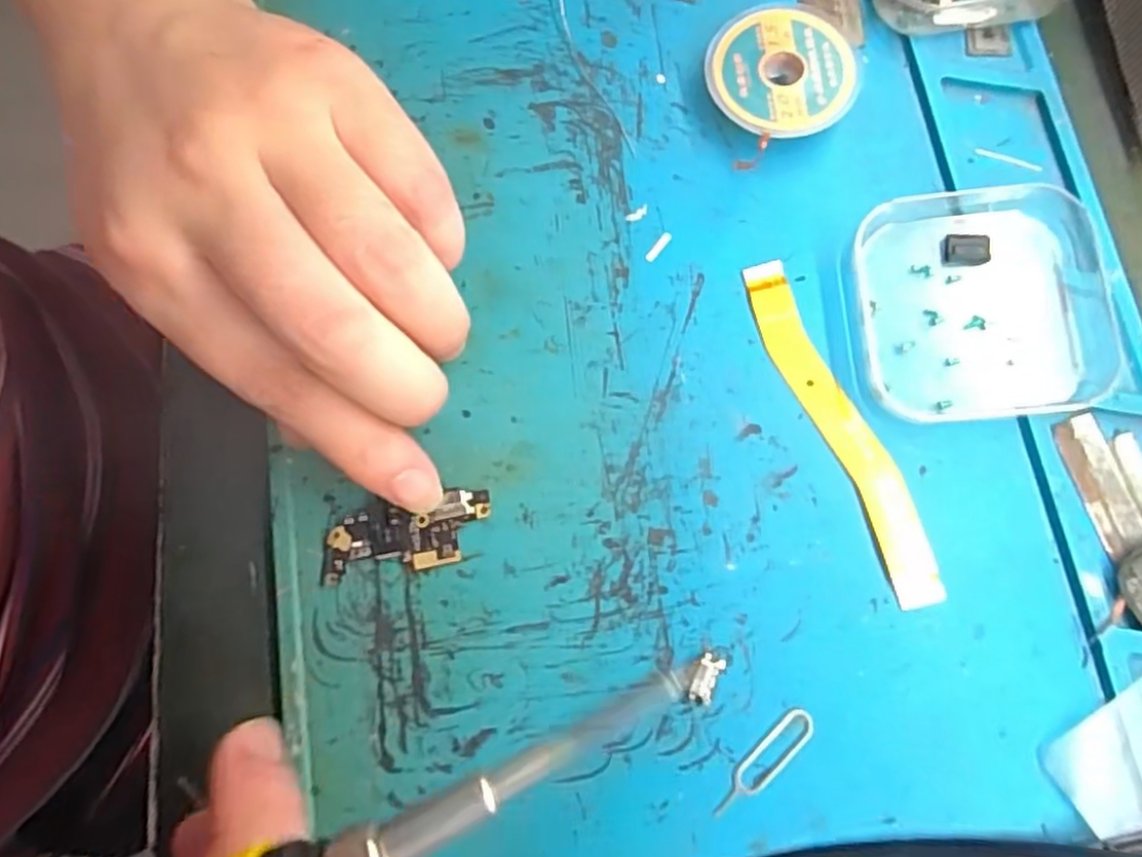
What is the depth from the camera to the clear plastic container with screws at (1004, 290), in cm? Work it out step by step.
Edge pixels: (853, 303), (1113, 303)
Real size across the view ≈ 7.4 cm
Size in pixels = 1113 - 853 = 260 px
Focal length ≈ 710 px
Depth = focal length * real size / size in pixels = 710 * 7.4 / 260 = 20.2 cm
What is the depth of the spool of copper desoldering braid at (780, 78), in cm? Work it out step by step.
Edge pixels: (703, 77), (858, 77)
Real size across the view ≈ 4.8 cm
Size in pixels = 858 - 703 = 155 px
Depth = focal length * real size / size in pixels = 710 * 4.8 / 155 = 22.0 cm
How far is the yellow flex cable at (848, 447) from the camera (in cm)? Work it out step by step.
Edge pixels: (757, 266), (936, 605)
Real size across the view ≈ 10.7 cm
Size in pixels = sqrt((936 - 757)^2 + (605 - 266)^2) = 383 px
Depth = focal length * real size / size in pixels = 710 * 10.7 / 383 = 19.8 cm
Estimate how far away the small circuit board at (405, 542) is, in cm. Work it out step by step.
Edge pixels: (323, 541), (489, 516)
Real size across the view ≈ 4.5 cm
Size in pixels = sqrt((489 - 323)^2 + (541 - 516)^2) = 168 px
Depth = focal length * real size / size in pixels = 710 * 4.5 / 168 = 19.0 cm
